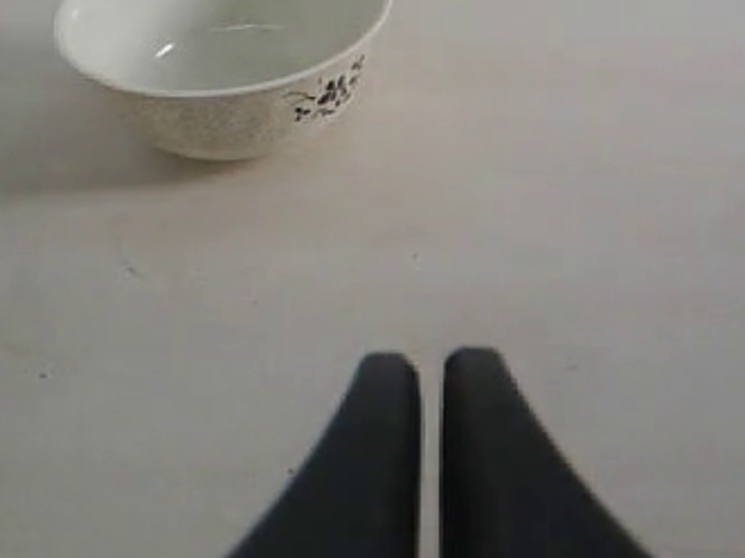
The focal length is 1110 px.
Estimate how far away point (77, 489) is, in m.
0.308
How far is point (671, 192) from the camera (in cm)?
40.7
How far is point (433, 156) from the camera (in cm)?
42.6
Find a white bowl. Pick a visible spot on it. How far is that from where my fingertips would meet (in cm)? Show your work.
Where the fingertips would meet: pixel (430, 429), depth ≈ 12.0 cm
White bowl: pixel (226, 39), depth ≈ 47.3 cm
Ahead = object depth − fingertip depth = 47.3 − 12.0 = 35.3 cm
Right of the fingertips ≈ -8.9 cm
Down from the fingertips ≈ -7.3 cm
Distance = √(ahead² + right² + down²) = √(35.3² + (-8.9)² + (-7.3)²) = 37.1 cm
